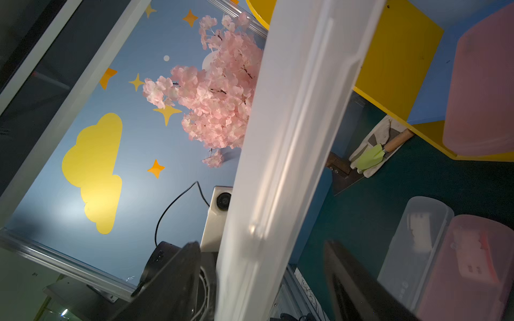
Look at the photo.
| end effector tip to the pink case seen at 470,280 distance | 382 mm. |
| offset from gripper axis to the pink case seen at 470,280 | 313 mm to the right, 195 mm down. |
